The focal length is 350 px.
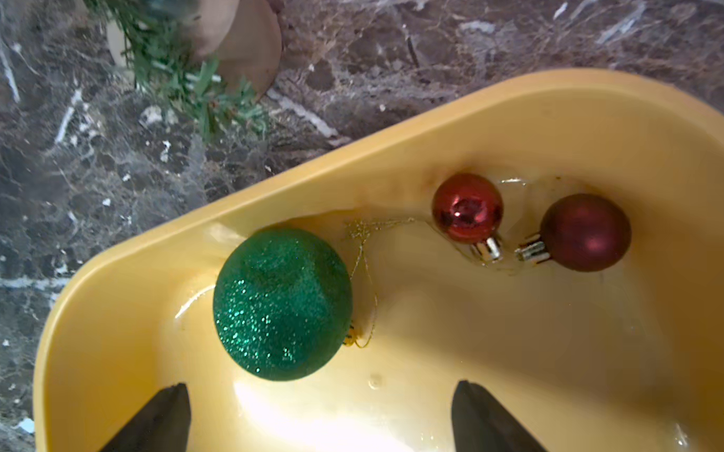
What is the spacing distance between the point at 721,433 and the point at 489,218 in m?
0.100

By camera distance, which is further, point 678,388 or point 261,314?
point 678,388

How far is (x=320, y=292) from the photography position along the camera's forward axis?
0.426 feet

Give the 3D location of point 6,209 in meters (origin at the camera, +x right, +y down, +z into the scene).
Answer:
(-0.252, -0.011, 0.217)

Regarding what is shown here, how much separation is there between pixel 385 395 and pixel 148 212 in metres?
0.163

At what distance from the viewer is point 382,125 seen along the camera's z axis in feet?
0.596

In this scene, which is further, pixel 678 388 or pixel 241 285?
pixel 678 388

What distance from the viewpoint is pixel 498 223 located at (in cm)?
15.1

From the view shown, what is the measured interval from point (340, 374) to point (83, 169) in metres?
0.203

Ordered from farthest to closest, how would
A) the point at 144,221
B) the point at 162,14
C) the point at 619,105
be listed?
1. the point at 144,221
2. the point at 162,14
3. the point at 619,105

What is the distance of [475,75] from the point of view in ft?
0.581

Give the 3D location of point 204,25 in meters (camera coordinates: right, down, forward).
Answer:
(-0.071, -0.084, 0.146)

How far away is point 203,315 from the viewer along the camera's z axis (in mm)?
184

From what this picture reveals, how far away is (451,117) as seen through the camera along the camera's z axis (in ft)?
0.368

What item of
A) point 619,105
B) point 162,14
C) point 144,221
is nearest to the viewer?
point 619,105

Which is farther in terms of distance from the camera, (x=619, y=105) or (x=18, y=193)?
(x=18, y=193)

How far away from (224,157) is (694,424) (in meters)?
0.228

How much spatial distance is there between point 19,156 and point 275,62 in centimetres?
20.4

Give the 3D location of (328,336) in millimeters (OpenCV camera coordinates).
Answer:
(-13, 38, 132)

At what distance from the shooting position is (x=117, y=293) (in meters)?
0.144

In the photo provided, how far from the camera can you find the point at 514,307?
16.3cm

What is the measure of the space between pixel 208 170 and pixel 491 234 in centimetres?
15.2

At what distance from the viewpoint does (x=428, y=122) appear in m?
0.113
